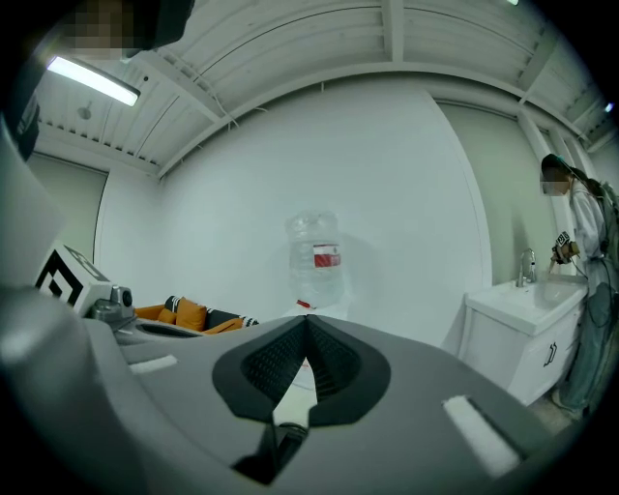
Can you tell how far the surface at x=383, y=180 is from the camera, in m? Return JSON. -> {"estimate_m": 0.834}
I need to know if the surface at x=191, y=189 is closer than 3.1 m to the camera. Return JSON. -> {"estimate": true}
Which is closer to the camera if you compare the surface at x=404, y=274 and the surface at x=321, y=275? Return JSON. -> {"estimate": "surface at x=321, y=275"}
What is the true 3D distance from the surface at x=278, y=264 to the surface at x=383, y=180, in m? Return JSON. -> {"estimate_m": 0.914}
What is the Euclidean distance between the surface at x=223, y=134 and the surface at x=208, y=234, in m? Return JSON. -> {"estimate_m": 1.294}
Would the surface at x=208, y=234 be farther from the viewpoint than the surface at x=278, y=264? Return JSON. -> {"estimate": true}
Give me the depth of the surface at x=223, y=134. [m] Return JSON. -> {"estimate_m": 1.437}
